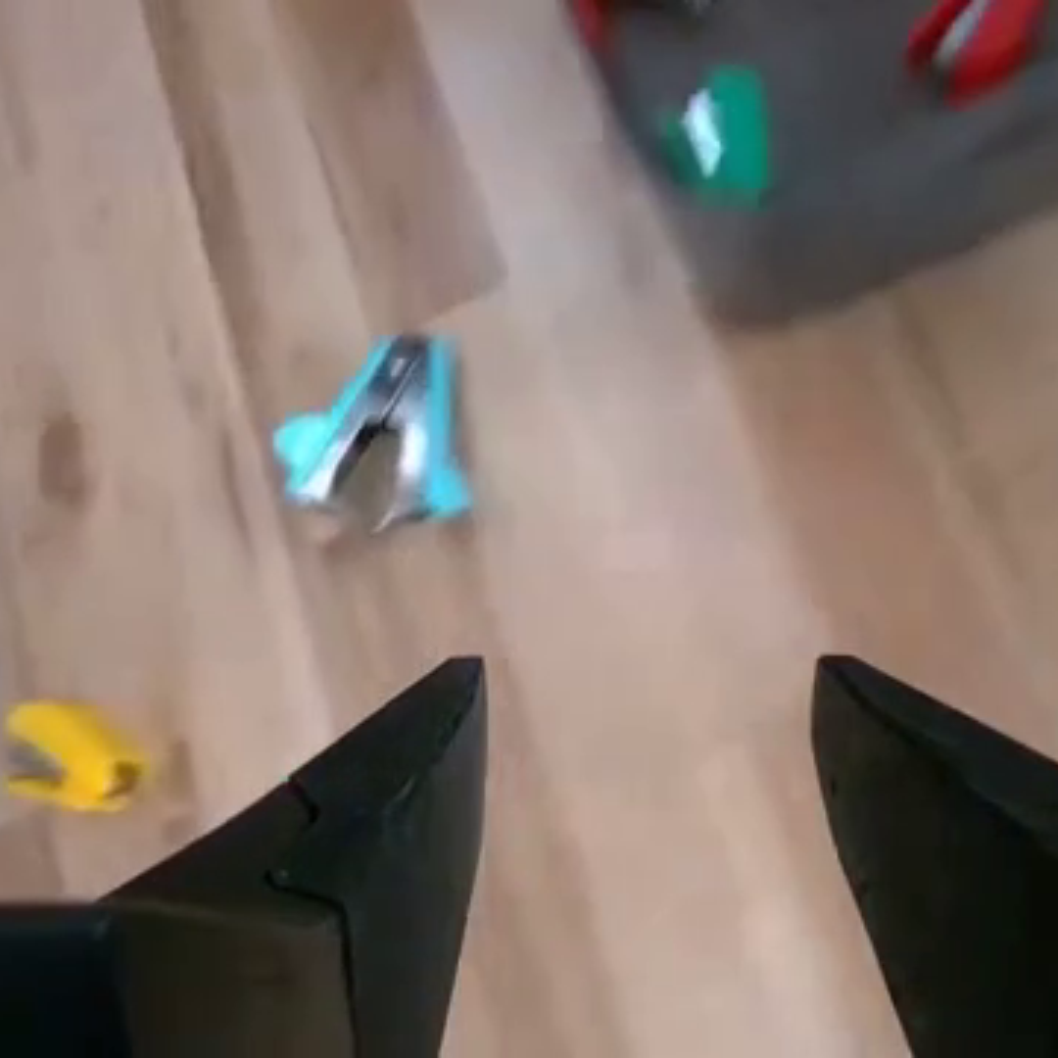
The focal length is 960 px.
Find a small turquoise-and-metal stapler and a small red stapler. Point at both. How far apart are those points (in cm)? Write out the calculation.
Small turquoise-and-metal stapler: at (395, 398), depth ≈ 25.7 cm
Small red stapler: at (950, 48), depth ≈ 23.5 cm
Difference across the image ≈ 16.5 cm
Depth difference = 25.7 − 23.5 = 2.2 cm
Distance = √(difference across the image² + depth difference²) = √(16.5² + 2.2²) = 16.6 cm
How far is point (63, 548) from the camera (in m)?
0.290
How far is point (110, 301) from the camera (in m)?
0.304
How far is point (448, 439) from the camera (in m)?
0.258
